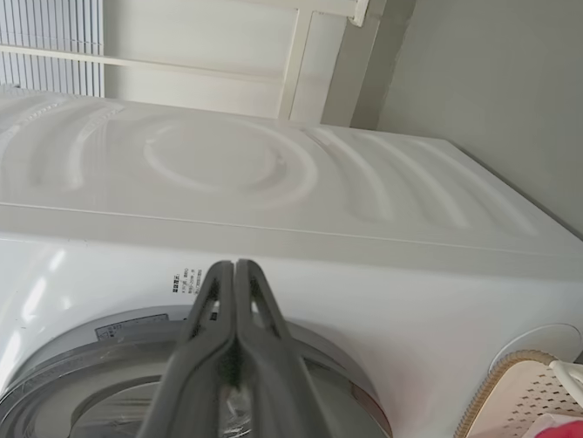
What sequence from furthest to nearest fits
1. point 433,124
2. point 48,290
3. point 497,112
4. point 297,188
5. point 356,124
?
point 356,124 > point 433,124 > point 497,112 > point 297,188 > point 48,290

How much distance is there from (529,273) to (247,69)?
1096mm

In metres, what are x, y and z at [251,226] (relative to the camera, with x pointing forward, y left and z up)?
(0.452, 0.043, -0.008)

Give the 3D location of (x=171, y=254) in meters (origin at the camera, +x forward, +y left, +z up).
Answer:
(0.401, 0.117, -0.034)

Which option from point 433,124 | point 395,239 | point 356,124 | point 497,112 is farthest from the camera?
point 356,124

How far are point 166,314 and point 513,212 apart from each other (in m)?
0.471

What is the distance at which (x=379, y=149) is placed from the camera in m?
0.794

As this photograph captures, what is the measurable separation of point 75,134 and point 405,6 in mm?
905

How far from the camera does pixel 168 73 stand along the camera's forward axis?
1.320 m

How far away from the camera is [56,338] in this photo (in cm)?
41.6

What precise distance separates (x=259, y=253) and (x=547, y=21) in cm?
62.5

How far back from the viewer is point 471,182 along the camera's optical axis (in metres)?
0.704

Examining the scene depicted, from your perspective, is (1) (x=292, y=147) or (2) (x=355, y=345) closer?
(2) (x=355, y=345)

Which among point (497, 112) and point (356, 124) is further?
point (356, 124)

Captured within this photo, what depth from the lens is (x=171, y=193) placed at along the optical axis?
1.615 ft

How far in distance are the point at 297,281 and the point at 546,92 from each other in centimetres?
53.4

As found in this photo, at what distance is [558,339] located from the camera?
0.530m

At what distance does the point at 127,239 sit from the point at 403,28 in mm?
1022

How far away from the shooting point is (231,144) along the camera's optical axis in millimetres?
697

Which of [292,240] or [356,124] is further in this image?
[356,124]

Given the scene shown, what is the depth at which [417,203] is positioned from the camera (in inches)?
23.22

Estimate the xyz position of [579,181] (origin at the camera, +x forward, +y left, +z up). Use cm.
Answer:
(64.0, -38.6, 4.9)

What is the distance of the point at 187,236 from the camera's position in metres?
0.418
